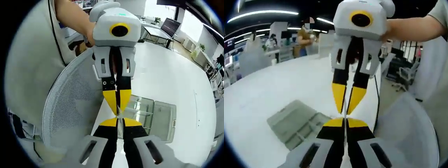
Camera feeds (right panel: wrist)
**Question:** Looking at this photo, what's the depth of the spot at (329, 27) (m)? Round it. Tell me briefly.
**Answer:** Looking through the camera, the spot at (329, 27) is about 4.07 metres away.

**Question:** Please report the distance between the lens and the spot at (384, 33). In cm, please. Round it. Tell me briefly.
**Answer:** From where the picture was taken, the spot at (384, 33) is about 9 centimetres away.

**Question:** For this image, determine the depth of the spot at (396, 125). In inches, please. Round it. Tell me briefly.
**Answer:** From the lens, the spot at (396, 125) is about 7 inches away.

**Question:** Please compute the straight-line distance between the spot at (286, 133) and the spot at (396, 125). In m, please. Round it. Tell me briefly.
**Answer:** The real-world distance between the spot at (286, 133) and the spot at (396, 125) is approximately 0.34 metres.

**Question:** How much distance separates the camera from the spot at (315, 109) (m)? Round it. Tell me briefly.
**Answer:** In this image, the depth of the spot at (315, 109) is roughly 0.33 metres.

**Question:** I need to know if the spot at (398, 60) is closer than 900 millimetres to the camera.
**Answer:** Nope.

